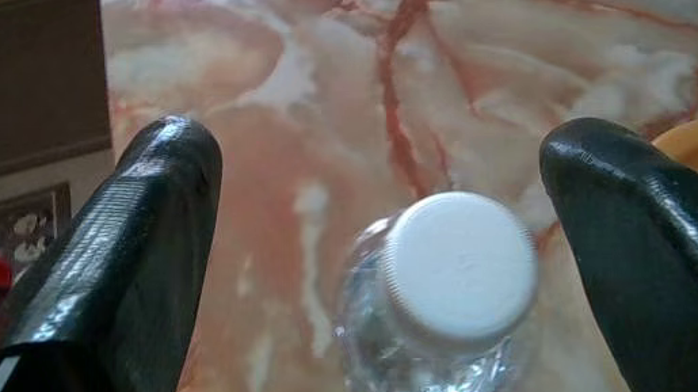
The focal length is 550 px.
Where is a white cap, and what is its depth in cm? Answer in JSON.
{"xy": [458, 255], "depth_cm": 10.0}
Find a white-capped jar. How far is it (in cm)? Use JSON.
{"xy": [438, 292], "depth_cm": 9.7}
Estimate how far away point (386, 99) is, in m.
0.274
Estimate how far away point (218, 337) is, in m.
0.217
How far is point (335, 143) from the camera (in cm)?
26.2
